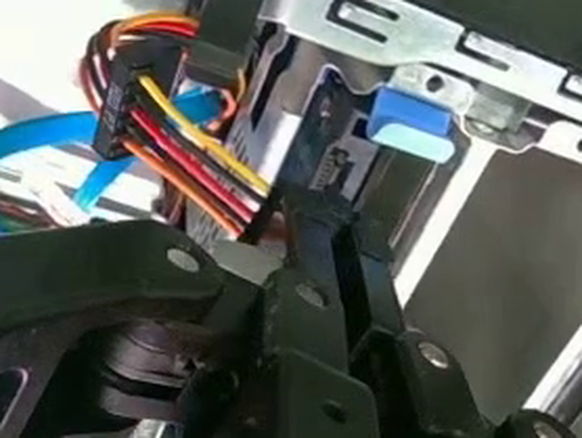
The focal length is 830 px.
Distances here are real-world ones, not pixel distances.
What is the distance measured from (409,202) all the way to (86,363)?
9.5 cm

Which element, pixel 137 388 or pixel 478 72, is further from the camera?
pixel 478 72

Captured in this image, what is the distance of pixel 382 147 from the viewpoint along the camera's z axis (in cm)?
17.5

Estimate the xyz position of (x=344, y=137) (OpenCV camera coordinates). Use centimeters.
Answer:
(1.1, -1.6, 17.3)

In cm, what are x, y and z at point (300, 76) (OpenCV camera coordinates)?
(0.2, -3.0, 18.0)

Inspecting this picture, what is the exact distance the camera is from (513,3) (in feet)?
0.470

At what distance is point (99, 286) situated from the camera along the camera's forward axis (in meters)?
0.097

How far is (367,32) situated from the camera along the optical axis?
14.7 cm

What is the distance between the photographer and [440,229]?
0.185 m

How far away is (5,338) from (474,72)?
0.334ft

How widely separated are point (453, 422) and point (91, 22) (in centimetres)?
24.0

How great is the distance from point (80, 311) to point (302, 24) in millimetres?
73

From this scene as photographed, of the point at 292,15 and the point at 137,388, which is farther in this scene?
the point at 292,15

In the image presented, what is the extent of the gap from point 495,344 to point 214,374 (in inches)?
6.14

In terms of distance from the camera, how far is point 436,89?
16.5cm

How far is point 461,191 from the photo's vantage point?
0.181m

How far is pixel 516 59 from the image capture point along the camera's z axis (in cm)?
15.3

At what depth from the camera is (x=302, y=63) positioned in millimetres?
183

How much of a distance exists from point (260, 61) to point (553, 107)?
0.085 metres

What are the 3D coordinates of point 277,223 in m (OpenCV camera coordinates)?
(-0.002, 0.001, 0.148)
